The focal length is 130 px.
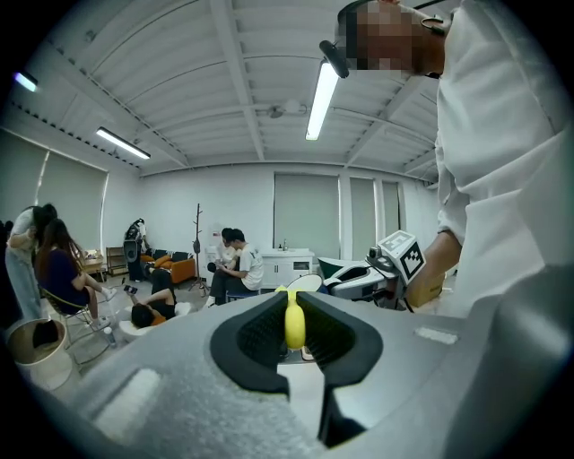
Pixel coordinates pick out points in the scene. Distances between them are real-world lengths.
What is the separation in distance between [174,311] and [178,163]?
335.9 centimetres

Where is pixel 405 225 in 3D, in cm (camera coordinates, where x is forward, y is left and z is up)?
(300.4, -313.4, 1.0)

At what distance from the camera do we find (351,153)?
2603 mm

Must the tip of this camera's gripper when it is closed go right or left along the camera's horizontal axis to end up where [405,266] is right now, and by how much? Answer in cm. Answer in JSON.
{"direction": "right", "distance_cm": 19.0}

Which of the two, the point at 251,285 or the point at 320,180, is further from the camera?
the point at 320,180

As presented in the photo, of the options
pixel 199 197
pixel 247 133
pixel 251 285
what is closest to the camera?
pixel 251 285

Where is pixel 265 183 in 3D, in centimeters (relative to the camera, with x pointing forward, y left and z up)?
(297.1, 54.0, 96.8)

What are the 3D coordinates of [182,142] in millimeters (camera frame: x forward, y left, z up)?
(2046, 2164, 1696)

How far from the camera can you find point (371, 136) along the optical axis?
1.841 meters

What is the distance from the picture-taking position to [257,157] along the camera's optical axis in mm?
2763

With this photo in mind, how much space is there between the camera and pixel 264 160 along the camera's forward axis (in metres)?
2.746

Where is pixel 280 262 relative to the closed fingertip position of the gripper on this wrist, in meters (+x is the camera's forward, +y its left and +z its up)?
(2.305, 0.181, -0.612)

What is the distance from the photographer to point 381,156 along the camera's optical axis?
2.641m

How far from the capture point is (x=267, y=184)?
2973 millimetres

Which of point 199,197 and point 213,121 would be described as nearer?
point 213,121

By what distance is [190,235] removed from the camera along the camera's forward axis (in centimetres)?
279.3

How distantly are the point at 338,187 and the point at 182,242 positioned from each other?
4.059 meters

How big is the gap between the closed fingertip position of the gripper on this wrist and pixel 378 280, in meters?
0.178

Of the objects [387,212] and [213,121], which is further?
[387,212]

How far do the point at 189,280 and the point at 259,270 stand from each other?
2.253 meters

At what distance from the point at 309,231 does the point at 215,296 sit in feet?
7.441

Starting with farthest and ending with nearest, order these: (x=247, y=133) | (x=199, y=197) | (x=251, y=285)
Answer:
1. (x=199, y=197)
2. (x=247, y=133)
3. (x=251, y=285)

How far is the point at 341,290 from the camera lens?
0.717 ft

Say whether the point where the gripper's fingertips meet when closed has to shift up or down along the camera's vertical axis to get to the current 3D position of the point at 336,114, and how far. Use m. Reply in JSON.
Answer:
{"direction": "up", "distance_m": 1.756}

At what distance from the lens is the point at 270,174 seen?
2.988m

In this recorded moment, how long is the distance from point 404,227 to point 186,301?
516.4 centimetres

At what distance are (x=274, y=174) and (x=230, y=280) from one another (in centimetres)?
246.0
